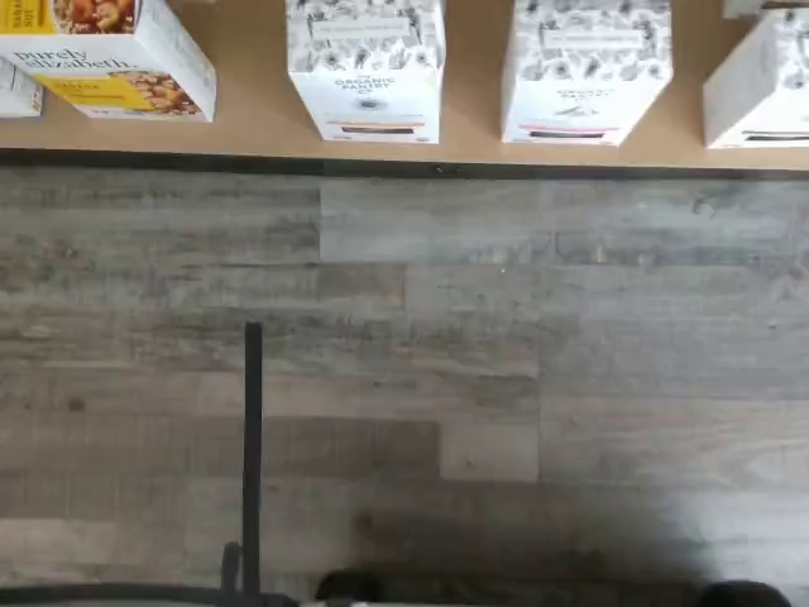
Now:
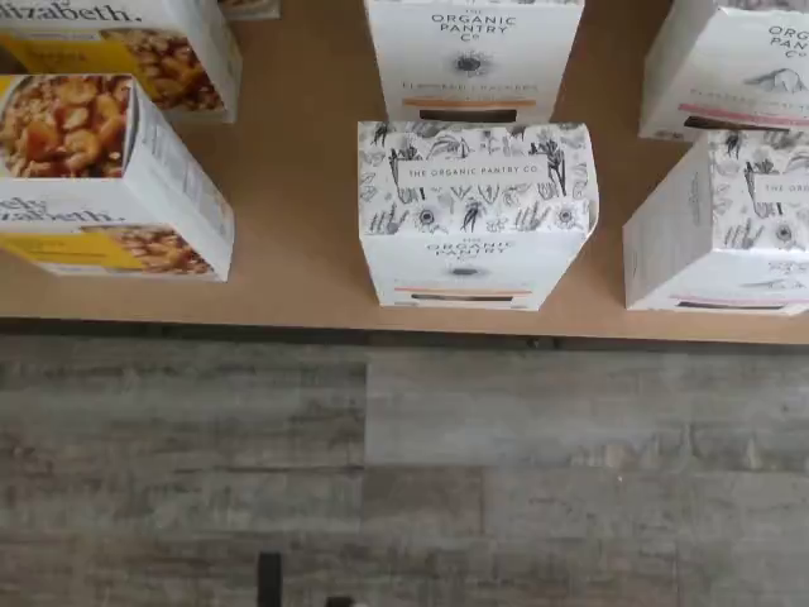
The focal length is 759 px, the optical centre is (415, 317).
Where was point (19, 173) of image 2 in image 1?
[69, 32]
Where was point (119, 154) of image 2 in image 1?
[132, 18]
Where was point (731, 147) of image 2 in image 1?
[531, 12]
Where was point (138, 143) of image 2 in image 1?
[143, 11]
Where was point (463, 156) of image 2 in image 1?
[354, 18]
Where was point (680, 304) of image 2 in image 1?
[531, 134]
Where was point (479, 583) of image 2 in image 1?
[400, 343]
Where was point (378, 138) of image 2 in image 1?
[299, 6]
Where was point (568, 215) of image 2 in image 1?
[423, 58]
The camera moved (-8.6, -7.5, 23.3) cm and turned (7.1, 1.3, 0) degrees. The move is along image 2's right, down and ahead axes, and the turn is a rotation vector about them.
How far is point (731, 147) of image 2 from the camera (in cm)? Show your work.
Match in image 1: (531, 12)
Lens distortion: small
Corrected for the turn = (531, 12) rotated by (-7.1, -1.3, 0) degrees = (509, 117)
Disparity in x = 509 − 731 = -222 px
Pixels from centre = 509 − 415 = 94 px
Depth = (focal length × move right − pixels from centre × move ahead) / disparity = (759 × (-8.6) − 94 × 23.3) / (-222) = (-6527.4 − 2190.2) / (-222) = -8717.6 / (-222) = 39.3 cm
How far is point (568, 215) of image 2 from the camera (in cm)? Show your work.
Match in image 1: (423, 58)
Lens distortion: small
Corrected for the turn = (423, 58) rotated by (-7.1, -1.3, 0) degrees = (406, 159)
Disparity in x = 406 − 568 = -162 px
Pixels from centre = 406 − 415 = -9 px
Depth = (focal length × move right − pixels from centre × move ahead) / disparity = (759 × (-8.6) − (-9) × 23.3) / (-162) = (-6527.4 − (-209.7)) / (-162) = -6317.7 / (-162) = 39.0 cm
